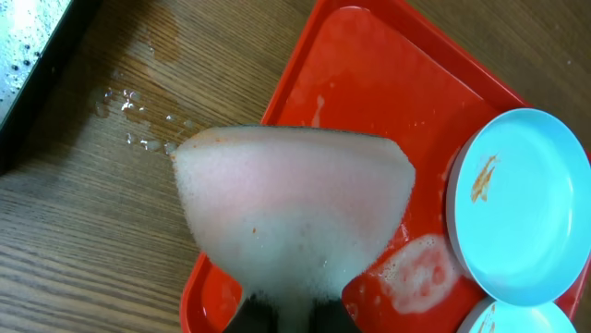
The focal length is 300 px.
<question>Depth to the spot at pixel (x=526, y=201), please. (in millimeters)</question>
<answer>314 millimeters from the camera.</answer>
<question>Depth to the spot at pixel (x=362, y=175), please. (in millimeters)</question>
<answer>82 millimeters from the camera.</answer>
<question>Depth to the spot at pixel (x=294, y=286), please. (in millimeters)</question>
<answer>72 millimeters from the camera.</answer>
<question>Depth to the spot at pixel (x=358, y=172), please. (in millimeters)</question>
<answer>81 millimeters from the camera.</answer>
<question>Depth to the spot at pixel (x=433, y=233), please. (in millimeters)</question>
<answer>275 millimeters from the camera.</answer>
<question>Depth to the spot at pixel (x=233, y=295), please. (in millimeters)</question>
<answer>215 millimeters from the camera.</answer>
